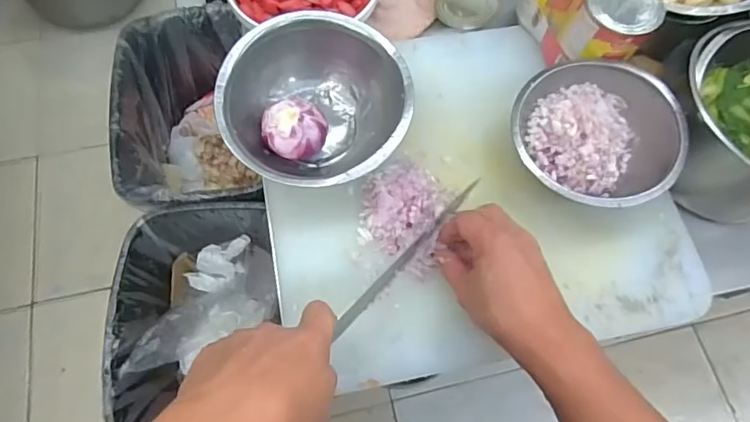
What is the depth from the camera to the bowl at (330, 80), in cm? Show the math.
Edges: (214, 98), (413, 98)
Real span across the view ≈ 18.8 cm
Span in the image = 413 - 214 = 199 px
Focal length ≈ 510 px
Depth = focal length * real span / span in the image = 510 * 18.8 / 199 = 48.2 cm
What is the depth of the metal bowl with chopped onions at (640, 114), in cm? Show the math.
Edges: (511, 134), (688, 134)
Real span across the view ≈ 16.6 cm
Span in the image = 688 - 511 = 177 px
Depth = focal length * real span / span in the image = 510 * 16.6 / 177 = 47.8 cm
